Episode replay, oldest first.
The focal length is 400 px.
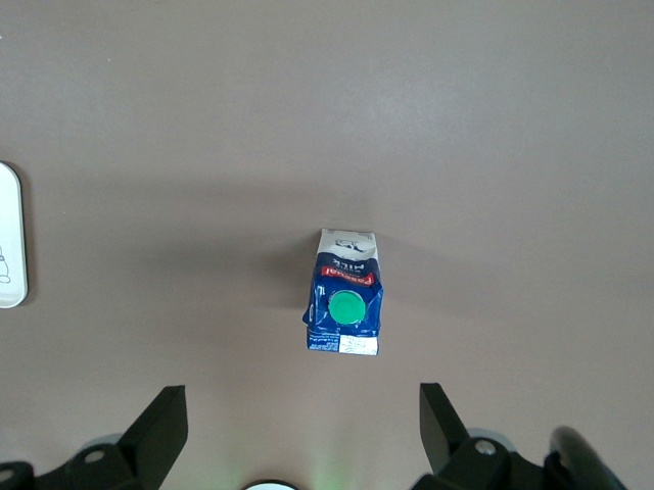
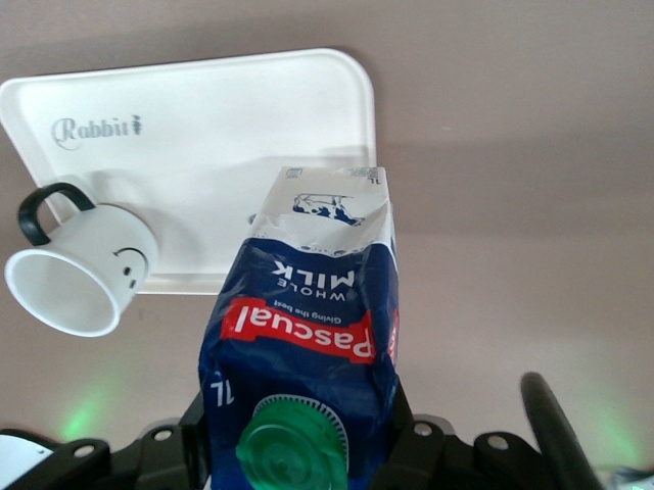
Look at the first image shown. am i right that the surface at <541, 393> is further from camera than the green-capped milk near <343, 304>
yes
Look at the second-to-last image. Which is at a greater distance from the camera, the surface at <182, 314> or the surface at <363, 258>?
My answer is the surface at <182, 314>.
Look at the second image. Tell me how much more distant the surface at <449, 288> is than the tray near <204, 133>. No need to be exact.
Estimated 64 mm.
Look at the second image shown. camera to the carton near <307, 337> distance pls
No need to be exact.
Looks like 137 mm.
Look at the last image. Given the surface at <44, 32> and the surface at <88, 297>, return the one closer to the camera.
Looks like the surface at <44, 32>.
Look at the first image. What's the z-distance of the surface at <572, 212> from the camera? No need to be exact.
Looks like 554 mm.
